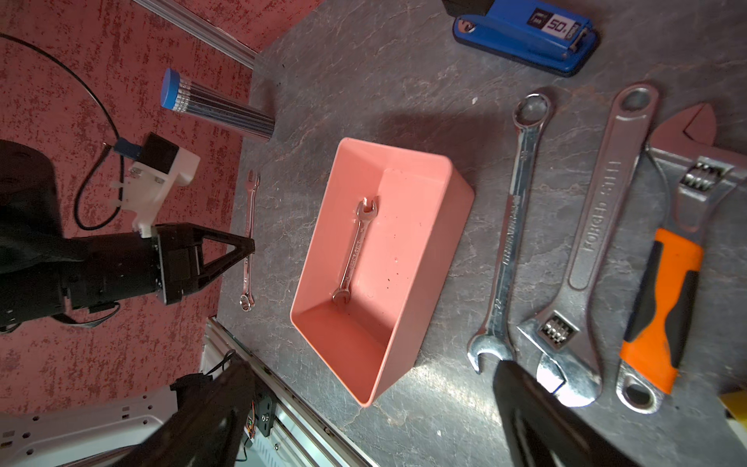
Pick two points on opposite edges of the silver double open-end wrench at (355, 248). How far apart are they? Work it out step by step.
True size ~ 14.4 cm
Edges: (340, 304), (368, 205)
Size in the image = sqrt((368 - 340)**2 + (304 - 205)**2) = 103 px
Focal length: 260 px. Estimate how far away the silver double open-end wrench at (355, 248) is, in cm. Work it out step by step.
Distance from the camera = focal length * true size / size in the image = 260 * 14.4 / 103 = 36.3 cm
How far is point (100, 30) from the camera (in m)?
0.561
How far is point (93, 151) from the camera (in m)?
0.570
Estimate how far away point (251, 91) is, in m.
0.743
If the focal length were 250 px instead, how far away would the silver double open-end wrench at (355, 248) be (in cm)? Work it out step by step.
Distance from the camera = focal length * true size / size in the image = 250 * 14.4 / 103 = 35.0 cm
